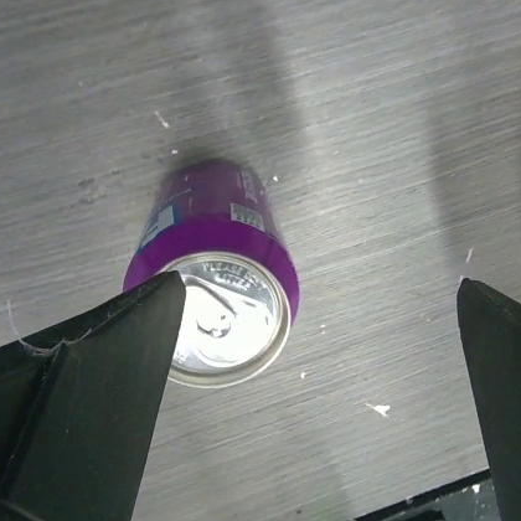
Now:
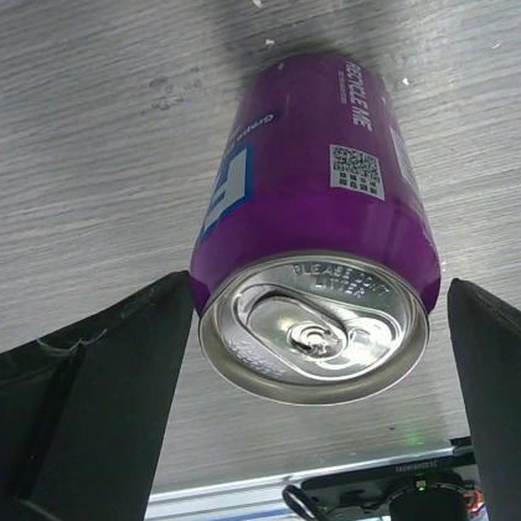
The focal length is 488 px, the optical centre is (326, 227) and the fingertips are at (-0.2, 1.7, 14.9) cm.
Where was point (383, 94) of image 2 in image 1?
[261, 188]
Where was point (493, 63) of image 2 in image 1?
[335, 165]
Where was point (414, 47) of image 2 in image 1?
[279, 154]
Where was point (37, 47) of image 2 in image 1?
out of view
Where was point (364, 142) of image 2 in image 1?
[252, 205]
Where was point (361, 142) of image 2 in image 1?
[250, 205]
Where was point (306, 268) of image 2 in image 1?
[213, 266]
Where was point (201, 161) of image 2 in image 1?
[118, 245]
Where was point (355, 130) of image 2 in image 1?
[246, 200]
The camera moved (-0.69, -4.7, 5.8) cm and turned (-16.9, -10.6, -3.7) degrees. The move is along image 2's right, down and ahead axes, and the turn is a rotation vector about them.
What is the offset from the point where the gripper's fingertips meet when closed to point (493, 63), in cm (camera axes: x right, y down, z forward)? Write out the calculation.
Same point in image 1: (335, 165)
Lens distortion: small
Without the rotation = (335, 165) rotated by (16.9, 10.6, 3.7) degrees = (442, 9)
Disparity in y = 9 - 63 = -54 px
Pixels from centre = 9 - 227 = -218 px
Depth = (focal length × move down - pixels from centre × move ahead) / disparity = (488 × (-4.7) - (-218) × 5.8) / (-54) = (-2293.6 - (-1264.4)) / (-54) = -1029.2 / (-54) = 19.1 cm
Right of the camera = (x - centre x) × depth / focal length = (493 - 326) × 19.1 / 488 = 6.5 cm
Down from the camera = (y - centre y) × depth / focal length = (63 - 227) × 19.1 / 488 = -6.4 cm
Offset = (right, down, depth) - fingertips = (6.5, -6.4, 19.1) - (-0.2, 1.7, 14.9) = (6.7, -8.1, 4.2) cm
If I closed now, would that point be between the fingertips? no
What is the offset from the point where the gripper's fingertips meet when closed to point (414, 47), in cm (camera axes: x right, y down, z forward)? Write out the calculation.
Same point in image 1: (279, 154)
Lens distortion: small
Without the rotation = (279, 154) rotated by (16.9, 10.6, 3.7) degrees = (380, -5)
Disparity in y = -5 - 47 = -52 px
Pixels from centre = -5 - 227 = -232 px
Depth = (focal length × move down - pixels from centre × move ahead) / disparity = (488 × (-4.7) - (-232) × 5.8) / (-52) = (-2293.6 - (-1345.6)) / (-52) = -948 / (-52) = 18.2 cm
Right of the camera = (x - centre x) × depth / focal length = (414 - 326) × 18.2 / 488 = 3.3 cm
Down from the camera = (y - centre y) × depth / focal length = (47 - 227) × 18.2 / 488 = -6.7 cm
Offset = (right, down, depth) - fingertips = (3.3, -6.7, 18.2) - (-0.2, 1.7, 14.9) = (3.5, -8.4, 3.3) cm
If I closed now, would that point be between the fingertips? no
